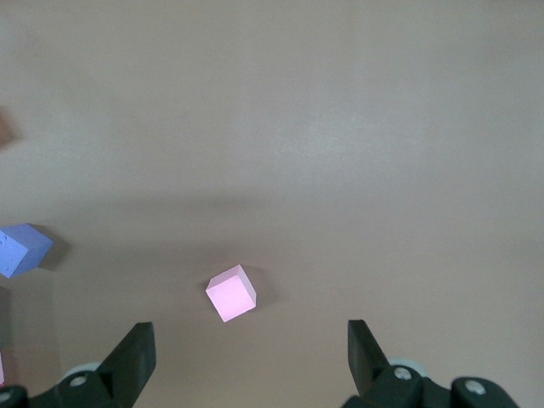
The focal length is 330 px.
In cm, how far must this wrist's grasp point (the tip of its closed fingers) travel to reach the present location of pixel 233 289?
38.0

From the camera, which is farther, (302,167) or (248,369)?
(248,369)

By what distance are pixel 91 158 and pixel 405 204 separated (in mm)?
554

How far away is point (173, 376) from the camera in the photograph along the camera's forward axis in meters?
0.611

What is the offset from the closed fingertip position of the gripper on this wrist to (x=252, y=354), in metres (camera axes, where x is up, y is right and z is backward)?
(-0.217, -0.030, -0.443)

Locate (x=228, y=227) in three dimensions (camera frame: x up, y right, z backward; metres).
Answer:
(-0.039, -0.081, -0.582)

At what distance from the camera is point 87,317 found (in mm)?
600

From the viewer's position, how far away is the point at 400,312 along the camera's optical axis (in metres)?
0.597

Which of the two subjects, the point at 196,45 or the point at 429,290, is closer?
the point at 196,45

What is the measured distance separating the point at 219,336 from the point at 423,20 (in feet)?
2.146

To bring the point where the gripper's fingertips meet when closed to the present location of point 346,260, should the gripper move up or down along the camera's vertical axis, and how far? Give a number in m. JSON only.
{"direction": "down", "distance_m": 0.039}

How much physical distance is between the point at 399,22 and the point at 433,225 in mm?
351

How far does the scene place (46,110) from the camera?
22.09 inches

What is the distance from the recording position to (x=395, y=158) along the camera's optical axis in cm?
56.8

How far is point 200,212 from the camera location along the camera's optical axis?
1.899 feet

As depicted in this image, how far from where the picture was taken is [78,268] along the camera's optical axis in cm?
59.0

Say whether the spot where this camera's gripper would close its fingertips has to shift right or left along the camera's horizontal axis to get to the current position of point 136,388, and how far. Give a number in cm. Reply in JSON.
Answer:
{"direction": "left", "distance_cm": 4.3}

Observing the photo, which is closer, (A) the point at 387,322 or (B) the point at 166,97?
(B) the point at 166,97

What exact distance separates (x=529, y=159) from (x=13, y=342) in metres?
0.988

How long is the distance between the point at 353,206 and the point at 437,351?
0.316 m

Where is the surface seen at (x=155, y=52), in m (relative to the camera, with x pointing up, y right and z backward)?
(0.258, -0.201, -0.551)

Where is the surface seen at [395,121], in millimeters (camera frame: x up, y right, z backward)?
(144, 208, -562)

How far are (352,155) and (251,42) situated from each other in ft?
0.840

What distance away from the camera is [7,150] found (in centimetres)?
56.8

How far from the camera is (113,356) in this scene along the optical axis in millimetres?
118
